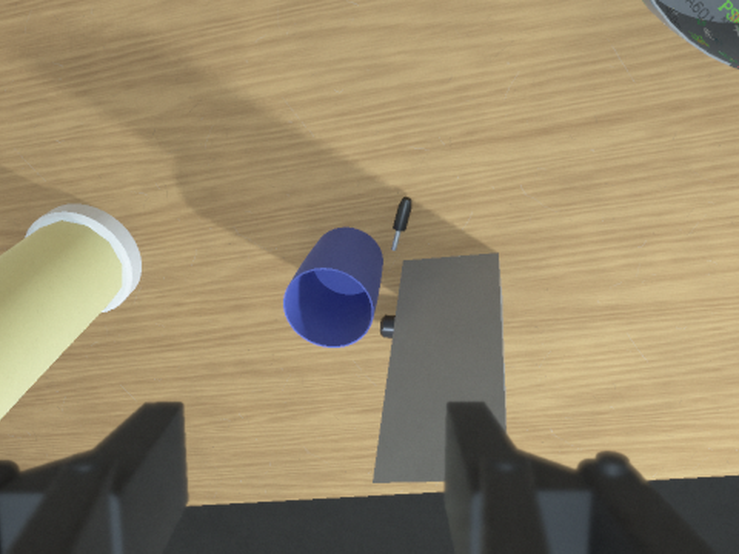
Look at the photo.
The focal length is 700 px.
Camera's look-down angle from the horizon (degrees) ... 61
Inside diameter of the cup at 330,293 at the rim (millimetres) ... 60
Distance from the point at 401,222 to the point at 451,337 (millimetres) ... 101
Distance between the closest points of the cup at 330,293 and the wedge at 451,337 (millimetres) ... 14
